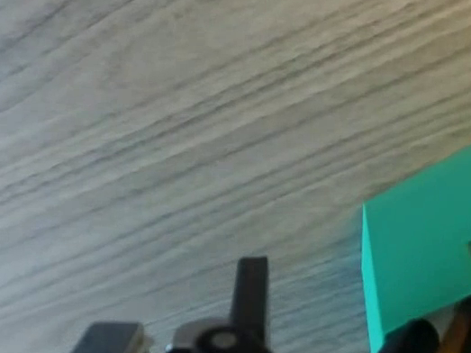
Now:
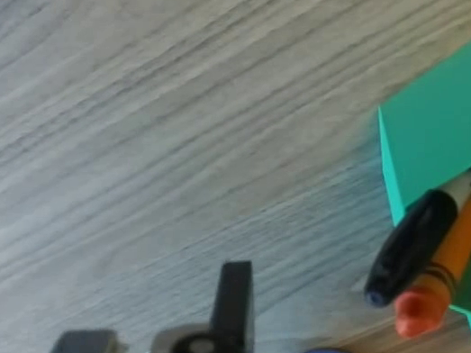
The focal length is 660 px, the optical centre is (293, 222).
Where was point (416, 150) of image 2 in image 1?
[400, 266]
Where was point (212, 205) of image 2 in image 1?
[181, 283]
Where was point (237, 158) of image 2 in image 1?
[212, 239]
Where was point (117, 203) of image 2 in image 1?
[81, 272]
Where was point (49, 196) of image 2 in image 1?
[9, 257]
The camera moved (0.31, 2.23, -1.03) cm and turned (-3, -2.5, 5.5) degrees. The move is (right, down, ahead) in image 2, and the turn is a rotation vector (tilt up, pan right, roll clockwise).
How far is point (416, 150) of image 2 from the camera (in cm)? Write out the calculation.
In image 1: (400, 266)
Lens distortion: small
Without the rotation = (400, 266) rotated by (3, 2.5, -5.5) degrees = (432, 220)
Shift in y = 220 − 150 = 70 px
Pixels from centre = 220 − 222 = -2 px
Depth = (focal length × move down − pixels from centre × move ahead) ÷ shift = (660 × 2.23 − (-2) × (-1.03)) ÷ 70 = (1471.8 − 2.06) ÷ 70 = 1469.74 ÷ 70 = 21.0 cm
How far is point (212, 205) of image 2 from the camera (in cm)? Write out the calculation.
In image 1: (181, 283)
Lens distortion: small
Without the rotation = (181, 283) rotated by (3, 2.5, -5.5) degrees = (215, 257)
Shift in y = 257 − 205 = 52 px
Pixels from centre = 257 − 222 = 35 px
Depth = (focal length × move down − pixels from centre × move ahead) ÷ shift = (660 × 2.23 − 35 × (-1.03)) ÷ 52 = (1471.8 − (-36.05)) ÷ 52 = 1507.85 ÷ 52 = 29.0 cm
